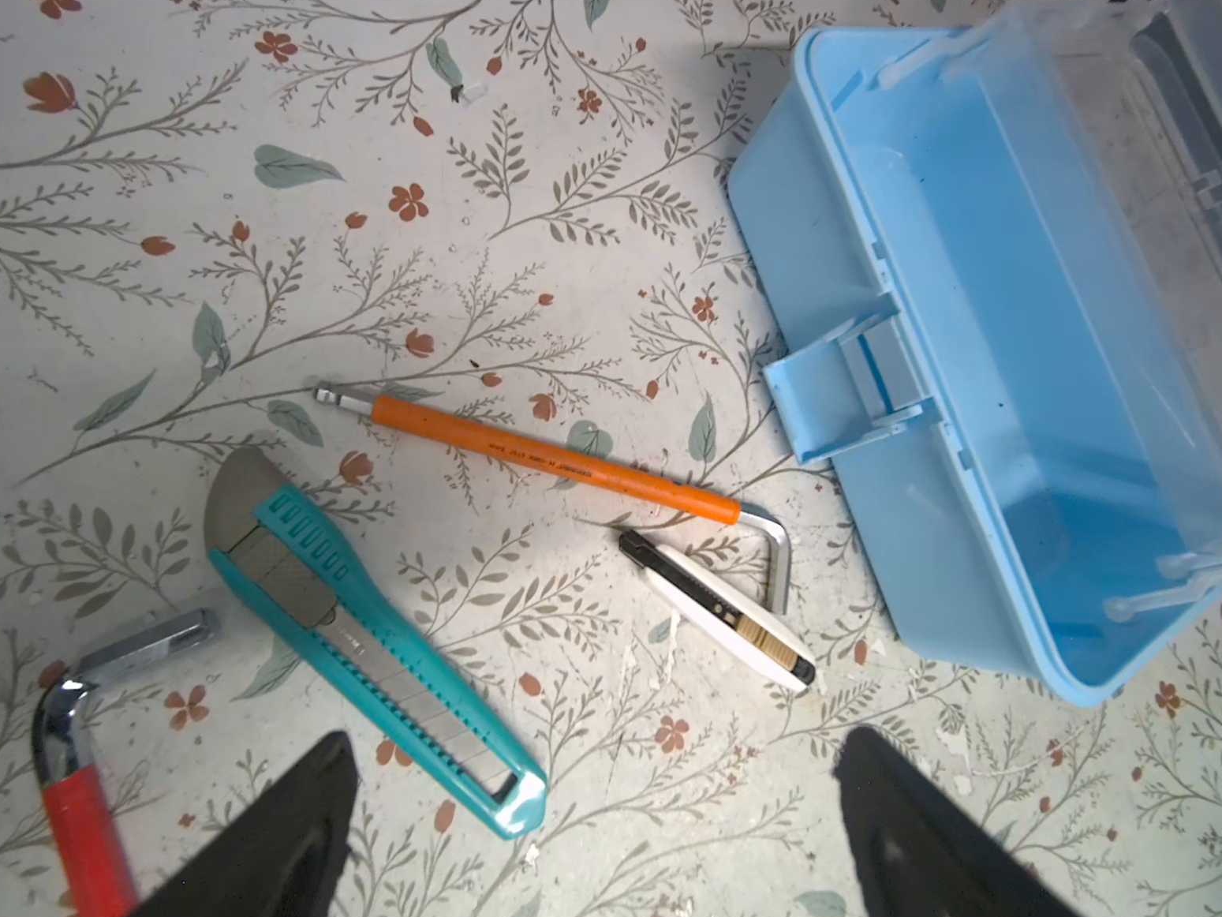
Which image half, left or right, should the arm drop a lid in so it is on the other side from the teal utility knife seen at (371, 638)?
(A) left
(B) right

(B) right

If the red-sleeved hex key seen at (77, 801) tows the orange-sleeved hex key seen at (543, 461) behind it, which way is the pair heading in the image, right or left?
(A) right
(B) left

(B) left

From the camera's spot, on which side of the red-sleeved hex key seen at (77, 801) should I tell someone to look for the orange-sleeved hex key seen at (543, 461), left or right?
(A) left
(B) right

(B) right

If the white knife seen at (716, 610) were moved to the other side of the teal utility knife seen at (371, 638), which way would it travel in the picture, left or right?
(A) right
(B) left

(B) left

